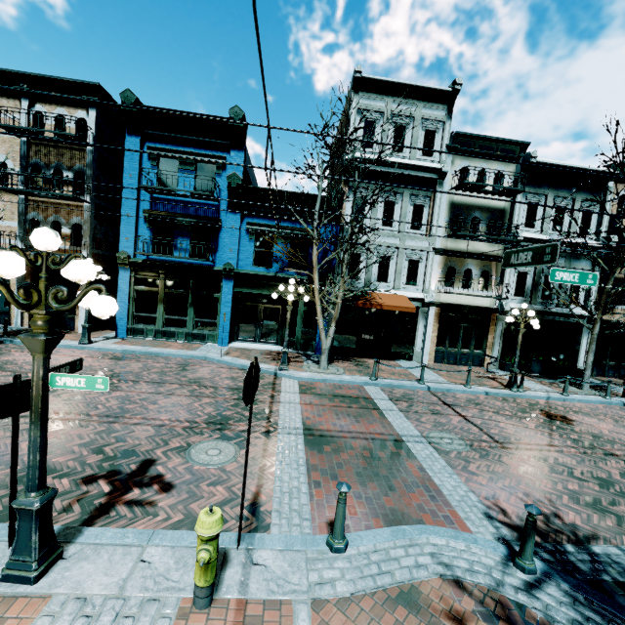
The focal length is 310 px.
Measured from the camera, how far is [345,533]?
4574 mm

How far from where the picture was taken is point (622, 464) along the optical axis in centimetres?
774

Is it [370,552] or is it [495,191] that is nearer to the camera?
[370,552]

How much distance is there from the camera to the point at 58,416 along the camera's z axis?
720 cm

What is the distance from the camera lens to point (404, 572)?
13.0ft

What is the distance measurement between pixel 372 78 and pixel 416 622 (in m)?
19.3

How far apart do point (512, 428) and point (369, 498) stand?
6349 millimetres

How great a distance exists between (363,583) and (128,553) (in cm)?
283

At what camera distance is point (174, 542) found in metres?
3.95

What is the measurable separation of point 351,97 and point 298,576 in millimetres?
18762

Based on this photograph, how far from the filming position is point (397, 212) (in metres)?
16.9

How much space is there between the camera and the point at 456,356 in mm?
17375

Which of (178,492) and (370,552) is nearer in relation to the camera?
(370,552)

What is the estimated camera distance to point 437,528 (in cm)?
480

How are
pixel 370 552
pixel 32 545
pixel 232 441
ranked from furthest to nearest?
1. pixel 232 441
2. pixel 370 552
3. pixel 32 545

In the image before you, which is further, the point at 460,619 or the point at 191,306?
the point at 191,306

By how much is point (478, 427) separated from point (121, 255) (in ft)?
53.5

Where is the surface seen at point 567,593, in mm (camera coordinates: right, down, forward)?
(3219, 3539, 3939)

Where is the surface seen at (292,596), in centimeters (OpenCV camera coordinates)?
(-22, 312, 343)

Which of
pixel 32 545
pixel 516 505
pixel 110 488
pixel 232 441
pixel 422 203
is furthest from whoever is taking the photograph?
pixel 422 203

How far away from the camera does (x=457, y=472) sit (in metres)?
6.59

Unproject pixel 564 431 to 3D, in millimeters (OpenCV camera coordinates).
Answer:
(7718, 3628, 9555)

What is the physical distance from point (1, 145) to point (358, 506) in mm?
21452
